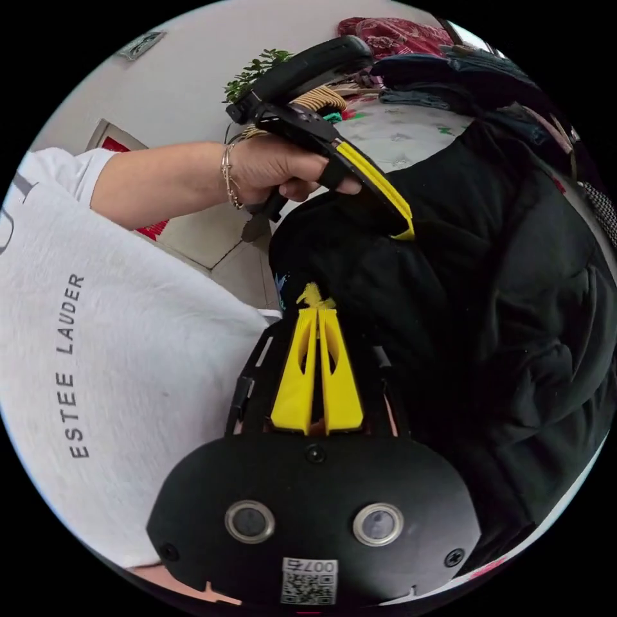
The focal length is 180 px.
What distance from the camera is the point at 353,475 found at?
0.038m

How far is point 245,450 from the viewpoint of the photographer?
0.145 feet

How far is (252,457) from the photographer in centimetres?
4.3

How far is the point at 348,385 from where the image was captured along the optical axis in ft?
0.230

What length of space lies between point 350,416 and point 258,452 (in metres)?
0.035

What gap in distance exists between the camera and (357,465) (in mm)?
40

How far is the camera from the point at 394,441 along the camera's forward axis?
4.5 centimetres

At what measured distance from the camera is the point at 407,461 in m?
0.039

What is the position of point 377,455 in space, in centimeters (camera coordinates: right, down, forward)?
(2.0, 4.2, 4.2)

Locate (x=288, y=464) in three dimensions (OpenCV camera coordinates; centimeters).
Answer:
(-0.6, 4.3, 4.2)

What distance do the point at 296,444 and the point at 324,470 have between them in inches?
0.45

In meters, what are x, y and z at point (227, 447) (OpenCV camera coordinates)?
(-0.026, 0.042, 0.045)

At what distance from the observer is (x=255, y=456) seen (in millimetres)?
43

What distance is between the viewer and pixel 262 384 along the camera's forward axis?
0.235 feet
